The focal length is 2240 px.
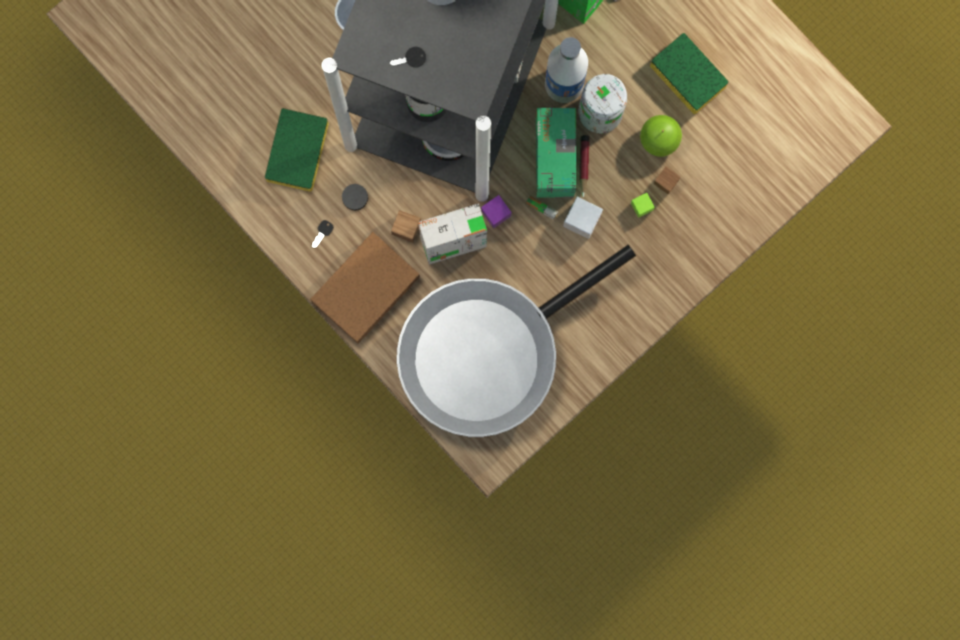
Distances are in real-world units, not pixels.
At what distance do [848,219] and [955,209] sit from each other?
0.202 metres

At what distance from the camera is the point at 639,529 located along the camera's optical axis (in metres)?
4.136

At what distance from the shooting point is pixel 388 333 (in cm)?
343.5

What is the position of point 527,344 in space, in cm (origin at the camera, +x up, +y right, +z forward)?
(-3.7, 7.3, 342.9)

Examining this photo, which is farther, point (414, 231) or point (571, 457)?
point (571, 457)

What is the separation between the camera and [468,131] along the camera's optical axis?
3.206 metres

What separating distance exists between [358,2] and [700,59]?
2.293 feet

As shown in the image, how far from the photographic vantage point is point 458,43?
2959 mm

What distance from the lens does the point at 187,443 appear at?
4.154m

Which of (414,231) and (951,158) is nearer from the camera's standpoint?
(414,231)

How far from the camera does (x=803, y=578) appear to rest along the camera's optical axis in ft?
13.536

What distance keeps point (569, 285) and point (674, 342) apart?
0.819 metres

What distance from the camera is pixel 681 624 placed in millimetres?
4114

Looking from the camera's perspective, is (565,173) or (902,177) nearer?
(565,173)

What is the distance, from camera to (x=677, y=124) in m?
3.432

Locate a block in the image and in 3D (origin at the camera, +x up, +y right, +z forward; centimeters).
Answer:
(405,226), at (14.2, -11.4, 342.1)

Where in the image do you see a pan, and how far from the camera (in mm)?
(484,351), 3428 mm

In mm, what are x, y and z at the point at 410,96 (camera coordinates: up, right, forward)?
(294, -91, 2955)

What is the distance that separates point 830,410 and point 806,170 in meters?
0.815
